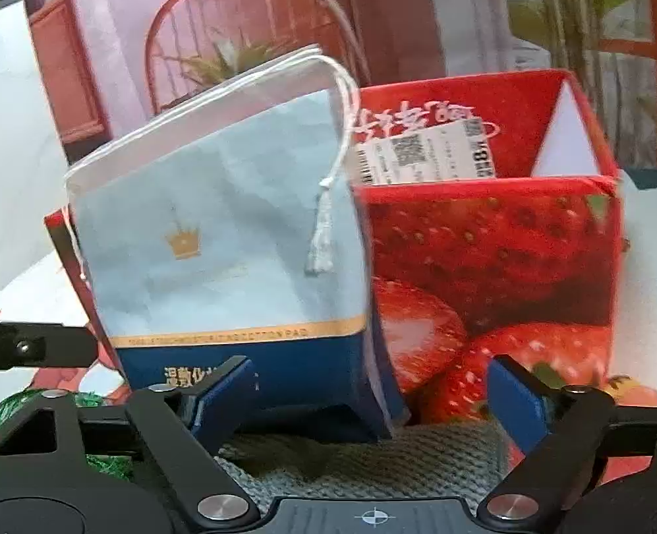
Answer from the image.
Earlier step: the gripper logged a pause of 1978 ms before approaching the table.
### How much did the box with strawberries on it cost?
Can't tell from the photo

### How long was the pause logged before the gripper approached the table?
1978 ms

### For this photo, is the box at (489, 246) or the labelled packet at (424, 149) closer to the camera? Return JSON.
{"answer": "box"}

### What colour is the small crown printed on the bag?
Gold

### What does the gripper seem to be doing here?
Probably picking up the drawstring bag

